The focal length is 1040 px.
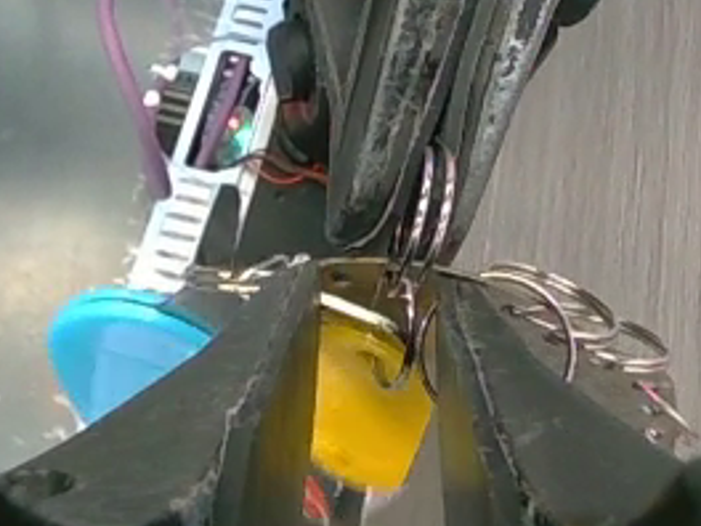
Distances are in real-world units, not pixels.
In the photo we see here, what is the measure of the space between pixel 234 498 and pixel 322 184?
49.0cm

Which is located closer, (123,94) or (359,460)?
(359,460)

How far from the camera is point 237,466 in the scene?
8.1cm

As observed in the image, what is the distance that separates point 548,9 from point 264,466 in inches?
3.35

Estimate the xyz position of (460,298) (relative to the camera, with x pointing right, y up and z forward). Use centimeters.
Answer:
(1.4, -0.4, 13.1)

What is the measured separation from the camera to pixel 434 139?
14.7 cm

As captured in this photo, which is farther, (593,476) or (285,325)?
(285,325)

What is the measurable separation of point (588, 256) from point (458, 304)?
1.512 feet

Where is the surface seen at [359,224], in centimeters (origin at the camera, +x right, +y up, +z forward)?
(0.1, 0.6, 14.8)

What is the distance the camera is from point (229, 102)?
1.926 feet

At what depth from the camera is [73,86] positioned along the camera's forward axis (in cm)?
57.5

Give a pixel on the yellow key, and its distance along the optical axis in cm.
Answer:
(362, 407), 16.2 cm

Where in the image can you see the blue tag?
[136, 346]

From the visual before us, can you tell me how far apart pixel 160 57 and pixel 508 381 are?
1.705 ft

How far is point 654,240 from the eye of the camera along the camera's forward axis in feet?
1.911

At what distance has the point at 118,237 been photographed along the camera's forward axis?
543 millimetres

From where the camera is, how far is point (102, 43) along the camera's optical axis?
0.589m

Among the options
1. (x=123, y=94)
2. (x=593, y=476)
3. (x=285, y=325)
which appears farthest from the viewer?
(x=123, y=94)

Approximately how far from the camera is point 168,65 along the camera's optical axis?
0.588 meters
